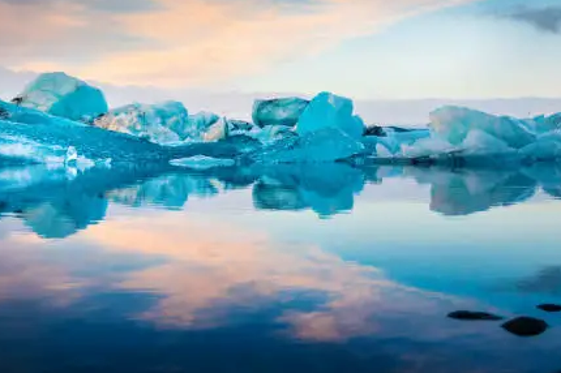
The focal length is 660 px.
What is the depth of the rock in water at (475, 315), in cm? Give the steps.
Edges: (446, 315), (503, 318)
Actual size ≈ 33.0 cm
Size in pixels = √((503 - 446)² + (318 - 315)²) = 57 px
Distance from the camera = focal length × actual size / size in pixels = 660 × 33.0 / 57 = 382.1 cm
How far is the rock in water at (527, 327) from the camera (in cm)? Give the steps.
Edges: (500, 326), (548, 326)
Actual size ≈ 25.9 cm
Size in pixels = 548 - 500 = 48 px
Distance from the camera = focal length × actual size / size in pixels = 660 × 25.9 / 48 = 356.1 cm
